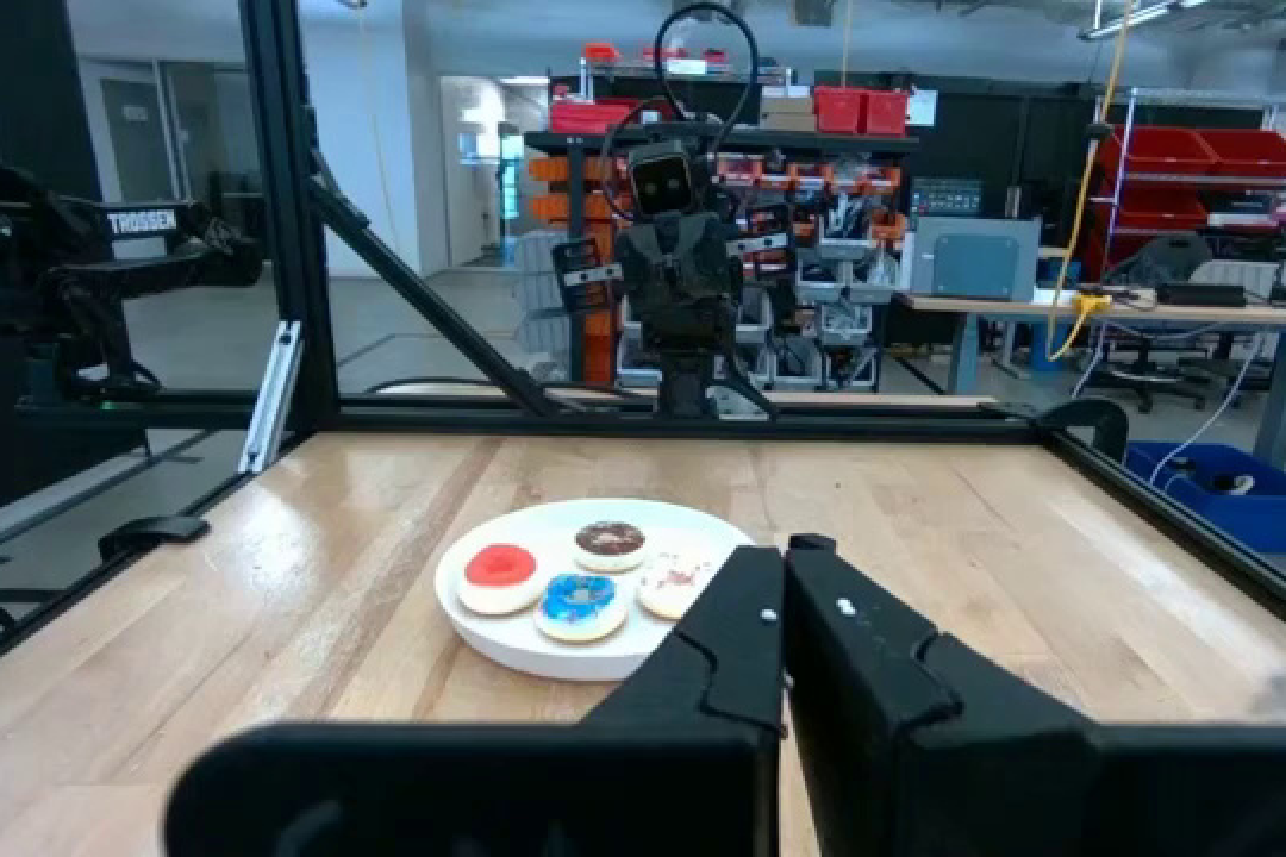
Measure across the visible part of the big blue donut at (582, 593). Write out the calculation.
True size ~ 3.9 cm
Edges: (544, 598), (613, 598)
Size in pixels = 613 - 544 = 69 px
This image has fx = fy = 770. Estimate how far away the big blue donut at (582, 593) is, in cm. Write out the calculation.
Depth = focal length * true size / size in pixels = 770 * 3.9 / 69 = 43.5 cm
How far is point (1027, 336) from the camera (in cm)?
367.4
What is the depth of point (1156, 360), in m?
3.58
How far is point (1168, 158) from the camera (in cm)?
346.5
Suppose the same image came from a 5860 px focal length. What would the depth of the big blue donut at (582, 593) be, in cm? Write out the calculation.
Depth = focal length * true size / size in pixels = 5860 * 3.9 / 69 = 331.2 cm
